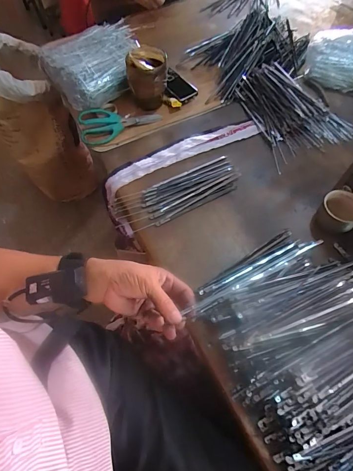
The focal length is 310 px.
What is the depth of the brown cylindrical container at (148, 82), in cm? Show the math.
Opposite edges: (145, 45), (148, 111)
Real size parallel to the image plane ≈ 14.6 cm
Size in pixels = √((148 - 145)² + (111 - 45)²) = 66 px
Depth = focal length × real size / size in pixels = 310 × 14.6 / 66 = 68.6 cm
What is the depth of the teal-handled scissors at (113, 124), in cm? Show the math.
Opposite edges: (79, 135), (161, 117)
Real size parallel to the image plane ≈ 18.9 cm
Size in pixels = √((161 - 79)² + (135 - 117)²) = 84 px
Depth = focal length × real size / size in pixels = 310 × 18.9 / 84 = 69.8 cm
